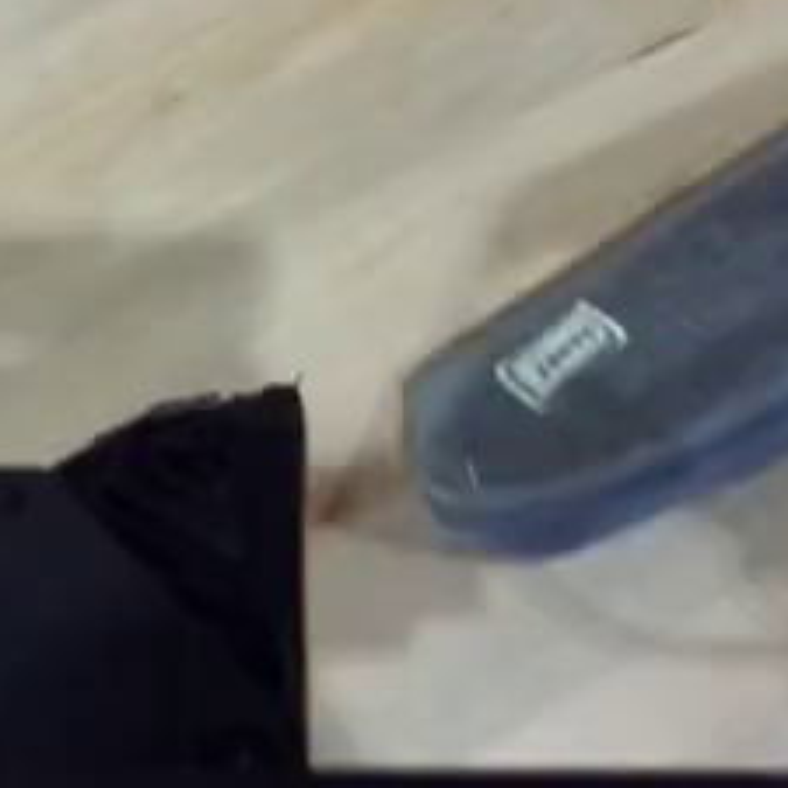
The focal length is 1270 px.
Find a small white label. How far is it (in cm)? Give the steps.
Pixel: (586, 334)
Edges: (513, 392), (612, 315)
Apparent size = √((612 − 513)² + (392 − 315)²) = 125 px
True size ≈ 4.0 cm
Distance = focal length × true size ÷ apparent size = 1270 × 4.0 ÷ 125 = 40.6 cm
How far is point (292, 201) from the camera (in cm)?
41.6
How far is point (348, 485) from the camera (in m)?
0.414
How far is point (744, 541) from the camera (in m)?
0.445
